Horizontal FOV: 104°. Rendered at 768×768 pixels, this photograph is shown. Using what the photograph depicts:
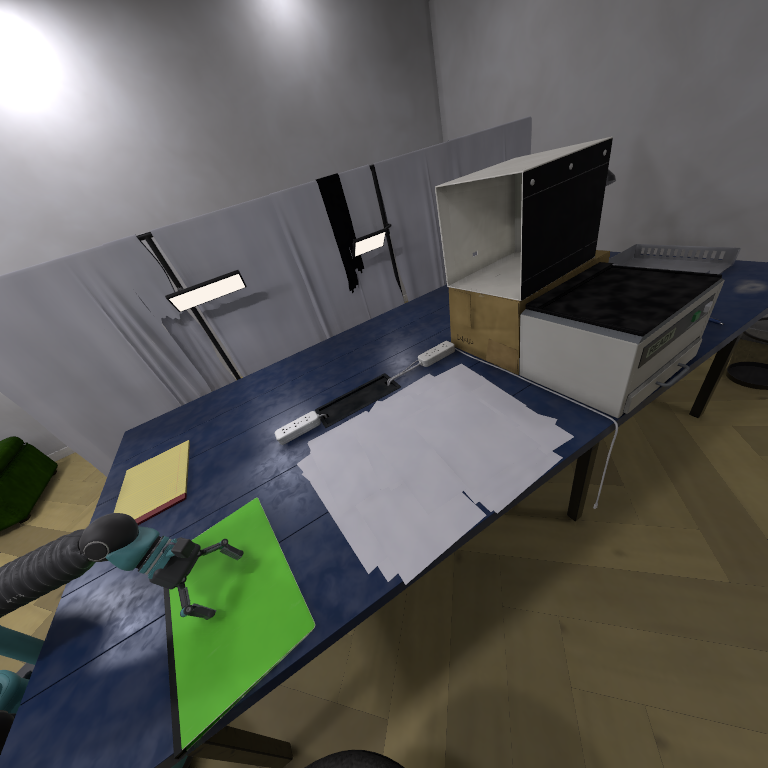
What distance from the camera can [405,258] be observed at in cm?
160.4

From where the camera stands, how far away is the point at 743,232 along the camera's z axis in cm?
165.7

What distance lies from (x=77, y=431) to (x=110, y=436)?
0.347ft

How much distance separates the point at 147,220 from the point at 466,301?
2.708 m

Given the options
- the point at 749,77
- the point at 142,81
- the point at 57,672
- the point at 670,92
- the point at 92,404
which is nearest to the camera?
the point at 57,672

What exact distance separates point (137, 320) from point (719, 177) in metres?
2.970

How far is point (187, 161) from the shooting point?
2.309 metres

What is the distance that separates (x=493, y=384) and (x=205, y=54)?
3.068m

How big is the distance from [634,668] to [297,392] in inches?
55.10

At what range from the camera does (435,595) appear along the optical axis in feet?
3.861

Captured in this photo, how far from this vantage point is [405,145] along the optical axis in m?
2.984

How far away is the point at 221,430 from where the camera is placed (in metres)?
1.110

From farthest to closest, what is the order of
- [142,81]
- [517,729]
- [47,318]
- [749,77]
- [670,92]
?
[142,81] → [670,92] → [749,77] → [47,318] → [517,729]

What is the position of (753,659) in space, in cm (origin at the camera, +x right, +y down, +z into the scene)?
(106.0, 79.0, 86.2)

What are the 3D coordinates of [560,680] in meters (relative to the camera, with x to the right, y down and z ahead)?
(0.540, 0.908, 0.920)

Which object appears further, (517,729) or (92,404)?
(92,404)

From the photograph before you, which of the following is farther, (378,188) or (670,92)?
(670,92)

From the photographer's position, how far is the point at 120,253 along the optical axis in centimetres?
109.0

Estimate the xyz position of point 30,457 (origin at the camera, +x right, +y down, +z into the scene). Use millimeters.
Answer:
(-2777, 577, 2361)

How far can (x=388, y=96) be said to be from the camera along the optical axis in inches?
108.04

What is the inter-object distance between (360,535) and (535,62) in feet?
10.481

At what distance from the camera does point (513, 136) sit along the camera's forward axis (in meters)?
1.613

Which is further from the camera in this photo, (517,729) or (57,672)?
(517,729)
